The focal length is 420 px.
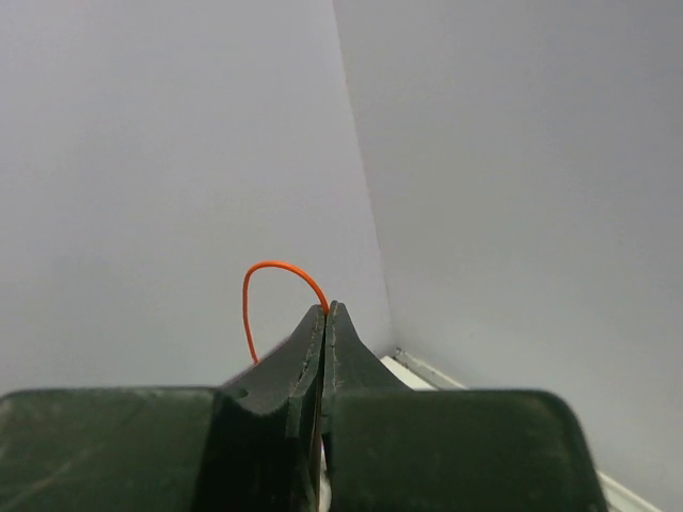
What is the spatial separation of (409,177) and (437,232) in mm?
98

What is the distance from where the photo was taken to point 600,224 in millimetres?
455

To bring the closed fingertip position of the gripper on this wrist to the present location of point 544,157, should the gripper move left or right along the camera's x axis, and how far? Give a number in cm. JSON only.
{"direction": "right", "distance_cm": 23.3}

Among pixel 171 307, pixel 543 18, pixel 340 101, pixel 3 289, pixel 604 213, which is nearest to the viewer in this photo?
pixel 543 18

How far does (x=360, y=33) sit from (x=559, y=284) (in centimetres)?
45.3

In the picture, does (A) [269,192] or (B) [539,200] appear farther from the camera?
(A) [269,192]

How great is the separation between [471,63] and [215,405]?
1.791ft

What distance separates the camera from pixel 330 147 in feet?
2.346

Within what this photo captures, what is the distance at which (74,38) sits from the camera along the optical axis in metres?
0.474

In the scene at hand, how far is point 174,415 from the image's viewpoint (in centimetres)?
3.2

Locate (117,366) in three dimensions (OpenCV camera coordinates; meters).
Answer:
(-0.327, 0.156, 0.606)

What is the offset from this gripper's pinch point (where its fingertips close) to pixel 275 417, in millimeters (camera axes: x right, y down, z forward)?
(-2, -3, -105)

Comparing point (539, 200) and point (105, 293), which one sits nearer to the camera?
point (539, 200)

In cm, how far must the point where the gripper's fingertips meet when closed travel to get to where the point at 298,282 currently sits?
60.9

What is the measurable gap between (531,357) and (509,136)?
1.097 ft

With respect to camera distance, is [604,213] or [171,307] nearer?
[604,213]

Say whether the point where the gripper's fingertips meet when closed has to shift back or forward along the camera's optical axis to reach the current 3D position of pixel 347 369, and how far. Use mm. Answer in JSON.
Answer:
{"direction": "back", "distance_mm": 63}

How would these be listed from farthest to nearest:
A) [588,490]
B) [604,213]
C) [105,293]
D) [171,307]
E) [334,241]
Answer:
[334,241] > [171,307] > [105,293] > [604,213] > [588,490]

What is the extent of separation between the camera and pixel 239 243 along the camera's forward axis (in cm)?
66.6

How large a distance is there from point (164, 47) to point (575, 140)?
498 mm

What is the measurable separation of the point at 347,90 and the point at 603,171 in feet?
1.396

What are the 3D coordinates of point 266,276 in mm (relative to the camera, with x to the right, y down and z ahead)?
(-130, 30, 711)

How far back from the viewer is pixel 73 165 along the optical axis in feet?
1.661

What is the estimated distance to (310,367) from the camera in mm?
91

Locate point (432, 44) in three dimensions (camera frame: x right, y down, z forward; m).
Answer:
(0.112, -0.270, 0.526)

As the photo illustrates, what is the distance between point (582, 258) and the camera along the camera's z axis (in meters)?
0.491

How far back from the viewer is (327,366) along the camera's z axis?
9.0 centimetres
